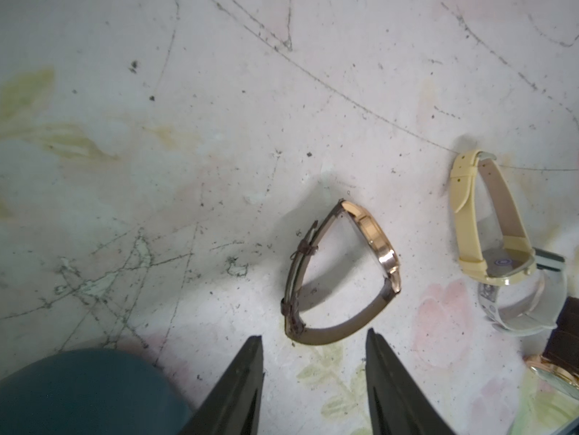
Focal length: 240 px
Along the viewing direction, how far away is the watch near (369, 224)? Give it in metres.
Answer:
0.132 m
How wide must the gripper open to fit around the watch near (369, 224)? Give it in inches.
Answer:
2.7 in
